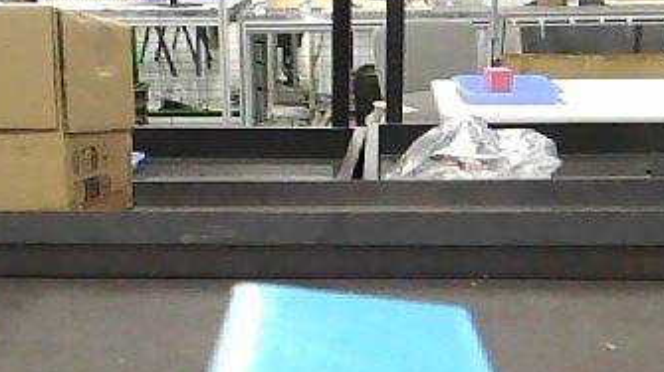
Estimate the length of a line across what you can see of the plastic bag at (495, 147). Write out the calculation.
Physical size ≈ 25.7 cm
Opposite edges: (411, 147), (555, 147)
Size in pixels = 555 − 411 = 144 px
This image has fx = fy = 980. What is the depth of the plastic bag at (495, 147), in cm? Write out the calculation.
Depth = focal length × physical size ÷ size in pixels = 980 × 25.7 ÷ 144 = 174.9 cm
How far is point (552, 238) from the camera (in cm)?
100.7
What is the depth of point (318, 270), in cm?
104.3
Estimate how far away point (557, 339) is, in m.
0.883
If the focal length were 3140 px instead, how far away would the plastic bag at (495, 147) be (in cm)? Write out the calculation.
Depth = focal length × physical size ÷ size in pixels = 3140 × 25.7 ÷ 144 = 560.4 cm
